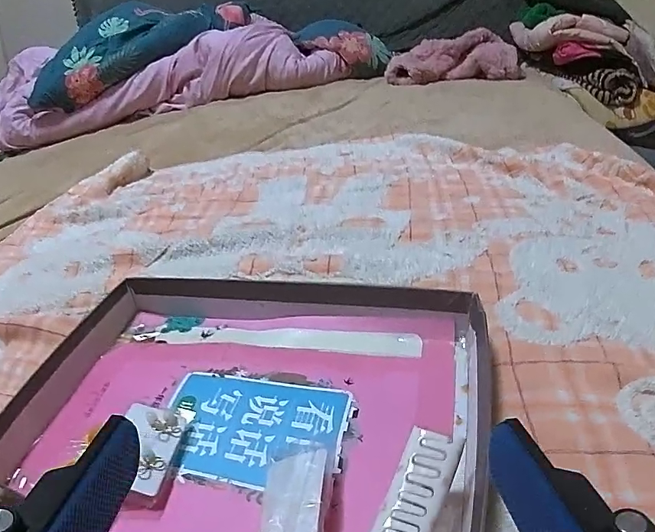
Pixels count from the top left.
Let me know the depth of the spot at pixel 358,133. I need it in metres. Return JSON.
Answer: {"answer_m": 0.88}
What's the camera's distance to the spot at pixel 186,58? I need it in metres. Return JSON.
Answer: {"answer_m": 1.37}
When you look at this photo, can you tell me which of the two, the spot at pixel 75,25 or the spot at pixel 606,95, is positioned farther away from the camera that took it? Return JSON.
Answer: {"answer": "spot at pixel 75,25"}
